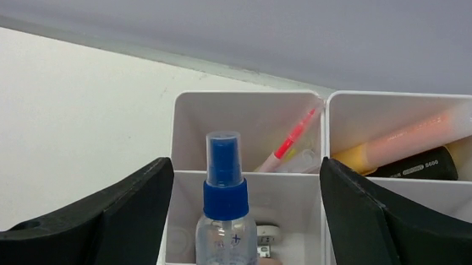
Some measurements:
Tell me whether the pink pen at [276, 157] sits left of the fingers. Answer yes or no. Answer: no
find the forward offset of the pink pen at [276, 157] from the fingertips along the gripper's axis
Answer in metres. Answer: 0.047
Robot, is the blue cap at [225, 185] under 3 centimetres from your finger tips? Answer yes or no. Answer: yes
